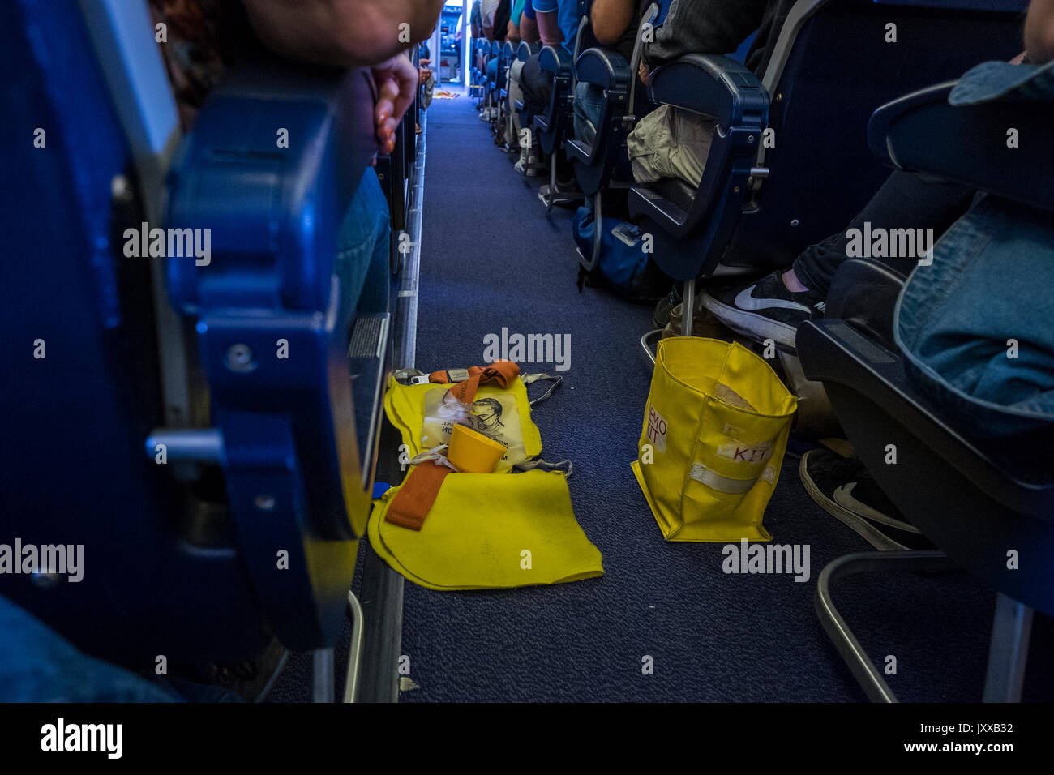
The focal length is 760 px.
Depth estimate for the yellow fabric flap at pixel (491, 533), please.
(A) 613 mm
(B) 1015 mm
Answer:
B
Quick one: depth of the black shoe at pixel (857, 501)?
(A) 533 mm
(B) 1128 mm
Answer:
B
